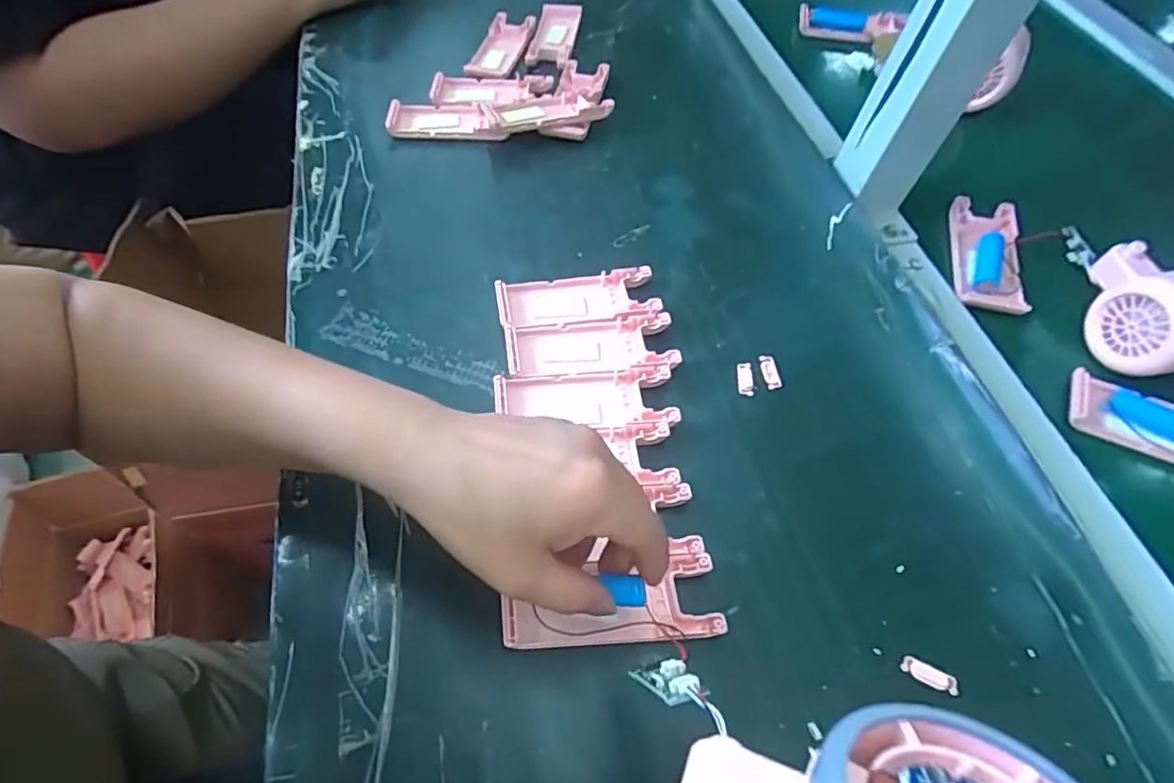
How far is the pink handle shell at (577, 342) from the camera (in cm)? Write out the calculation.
Endpoints: (504, 344), (670, 324)
Real size ≈ 10.5 cm
Apparent size = √((670 - 504)² + (344 - 324)²) = 167 px
Focal length ≈ 580 px
Distance from the camera = focal length × real size / apparent size = 580 × 10.5 / 167 = 36.5 cm
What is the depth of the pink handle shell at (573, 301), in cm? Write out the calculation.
Endpoints: (496, 298), (649, 281)
Real size ≈ 10.3 cm
Apparent size = √((649 - 496)² + (298 - 281)²) = 154 px
Distance from the camera = focal length × real size / apparent size = 580 × 10.3 / 154 = 38.8 cm
